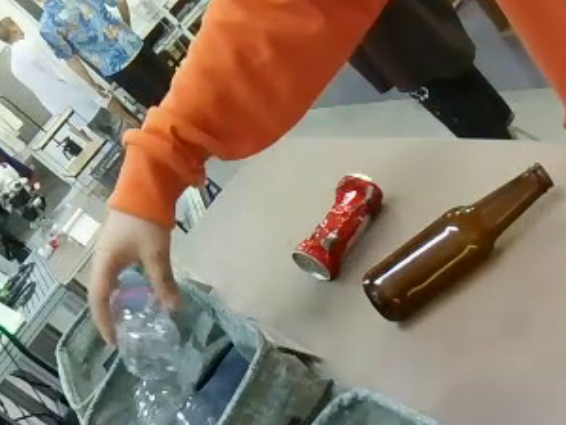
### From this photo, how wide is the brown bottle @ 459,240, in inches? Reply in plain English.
The brown bottle @ 459,240: about 2.0 in.

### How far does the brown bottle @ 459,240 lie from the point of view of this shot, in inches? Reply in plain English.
It's roughly 22.2 in from the lens.

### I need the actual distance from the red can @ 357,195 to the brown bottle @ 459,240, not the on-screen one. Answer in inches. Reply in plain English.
They're about 8.4 in apart.

